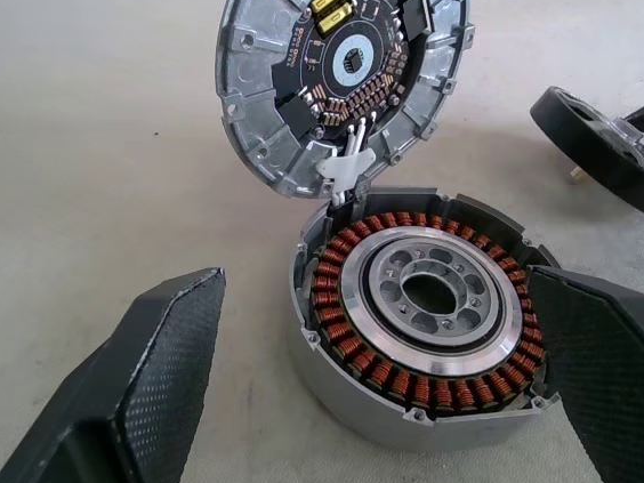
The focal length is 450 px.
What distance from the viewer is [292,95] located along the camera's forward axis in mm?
115

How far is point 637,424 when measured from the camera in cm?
6.4

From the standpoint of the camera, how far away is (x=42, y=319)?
129mm

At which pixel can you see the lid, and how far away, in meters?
[343,69], 0.121 meters

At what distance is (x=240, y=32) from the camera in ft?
0.306

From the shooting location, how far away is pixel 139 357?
62mm

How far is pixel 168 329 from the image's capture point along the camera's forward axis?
70mm

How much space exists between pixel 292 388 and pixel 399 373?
0.030 meters

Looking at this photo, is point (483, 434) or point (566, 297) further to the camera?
point (483, 434)

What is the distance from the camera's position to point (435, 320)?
0.402 ft

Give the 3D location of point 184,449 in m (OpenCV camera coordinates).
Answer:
(-0.025, 0.037, 0.080)

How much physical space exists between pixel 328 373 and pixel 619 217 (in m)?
0.164

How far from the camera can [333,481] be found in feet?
0.349

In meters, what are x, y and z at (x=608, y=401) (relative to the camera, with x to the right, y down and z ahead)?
(0.046, 0.026, 0.071)

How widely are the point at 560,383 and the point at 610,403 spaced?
0.62 inches

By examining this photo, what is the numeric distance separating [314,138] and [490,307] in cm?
7.0

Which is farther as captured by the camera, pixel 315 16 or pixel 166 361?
pixel 315 16
